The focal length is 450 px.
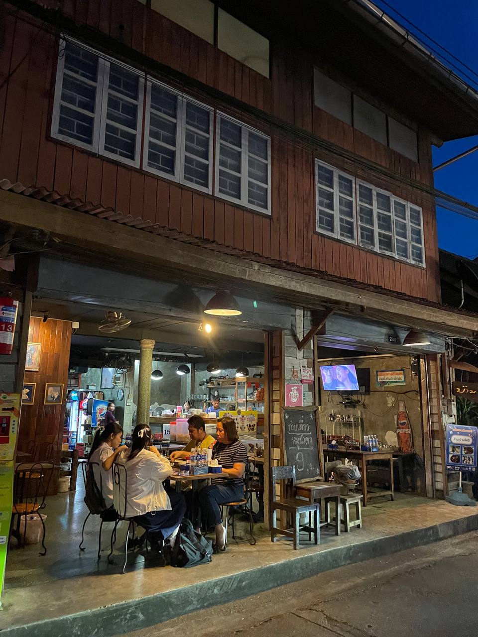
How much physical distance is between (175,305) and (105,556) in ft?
10.6

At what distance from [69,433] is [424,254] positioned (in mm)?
13017

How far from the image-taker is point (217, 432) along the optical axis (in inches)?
260

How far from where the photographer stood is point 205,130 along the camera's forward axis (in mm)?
7066

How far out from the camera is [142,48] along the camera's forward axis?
6.40 meters

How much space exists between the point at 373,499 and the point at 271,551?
14.5 feet

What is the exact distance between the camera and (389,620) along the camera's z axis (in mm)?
4504

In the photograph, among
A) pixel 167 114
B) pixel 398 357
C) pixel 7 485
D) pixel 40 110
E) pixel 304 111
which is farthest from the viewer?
pixel 398 357

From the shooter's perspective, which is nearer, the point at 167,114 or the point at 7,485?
the point at 7,485

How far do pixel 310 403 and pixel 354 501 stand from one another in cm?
161

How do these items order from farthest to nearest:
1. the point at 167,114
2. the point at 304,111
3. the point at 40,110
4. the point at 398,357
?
the point at 398,357 > the point at 304,111 > the point at 167,114 > the point at 40,110

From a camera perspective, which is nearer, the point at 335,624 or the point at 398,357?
the point at 335,624

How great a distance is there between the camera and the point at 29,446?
28.3 feet

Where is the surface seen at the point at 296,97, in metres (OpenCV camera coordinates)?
(1.05, -4.06, 8.31)

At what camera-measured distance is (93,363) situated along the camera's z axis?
15.6 m

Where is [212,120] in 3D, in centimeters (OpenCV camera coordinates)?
(-41, -311, 713)

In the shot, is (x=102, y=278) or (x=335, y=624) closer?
(x=335, y=624)

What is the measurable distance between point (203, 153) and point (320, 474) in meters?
5.42

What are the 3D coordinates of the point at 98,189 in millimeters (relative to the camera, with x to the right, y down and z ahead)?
(-1773, -1635, 5734)

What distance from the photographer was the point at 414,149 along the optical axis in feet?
34.6

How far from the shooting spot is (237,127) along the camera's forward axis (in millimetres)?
7473

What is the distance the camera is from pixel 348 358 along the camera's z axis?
12039 millimetres

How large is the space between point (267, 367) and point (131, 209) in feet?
10.6
